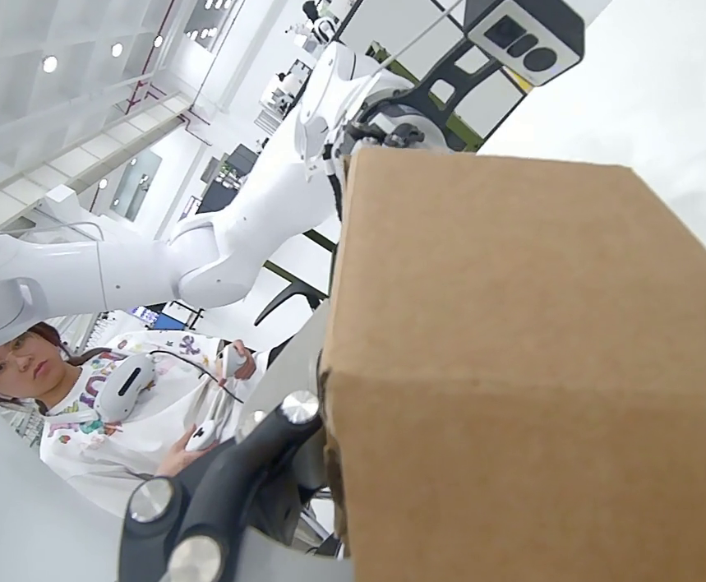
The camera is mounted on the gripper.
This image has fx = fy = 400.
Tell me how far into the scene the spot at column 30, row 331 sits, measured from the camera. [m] 0.82
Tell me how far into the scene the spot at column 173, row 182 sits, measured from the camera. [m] 5.47
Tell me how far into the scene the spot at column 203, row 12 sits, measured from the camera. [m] 5.37
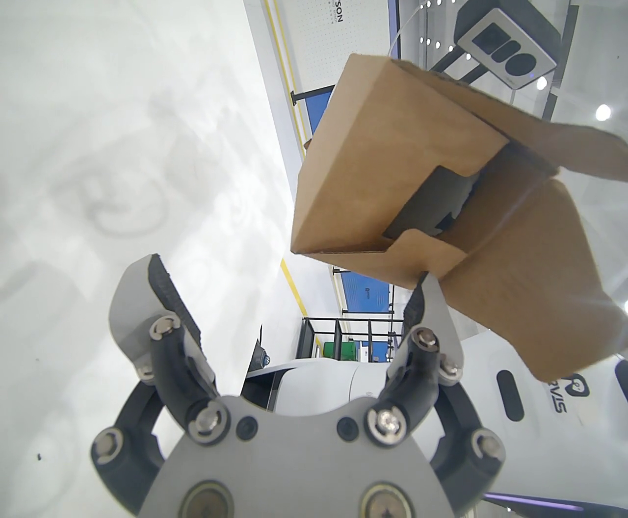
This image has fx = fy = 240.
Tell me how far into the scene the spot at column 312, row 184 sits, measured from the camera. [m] 0.10
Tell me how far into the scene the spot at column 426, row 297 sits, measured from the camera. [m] 0.10
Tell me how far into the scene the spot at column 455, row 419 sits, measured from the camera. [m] 0.07
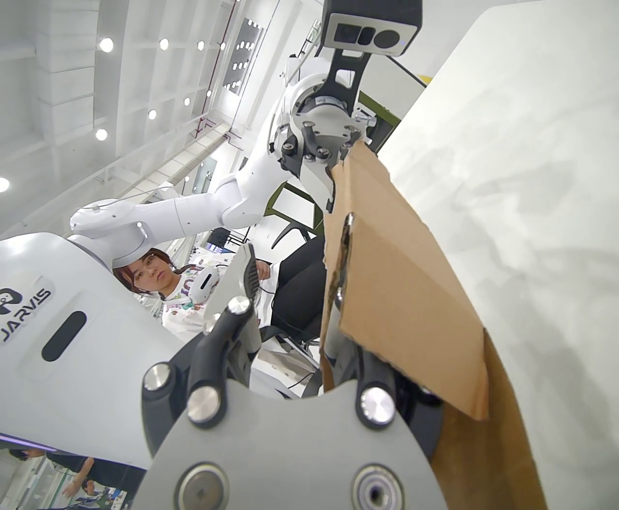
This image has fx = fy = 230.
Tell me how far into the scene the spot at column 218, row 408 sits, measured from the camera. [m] 0.06
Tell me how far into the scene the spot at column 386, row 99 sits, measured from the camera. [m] 1.15
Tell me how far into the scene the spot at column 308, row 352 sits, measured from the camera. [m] 0.93
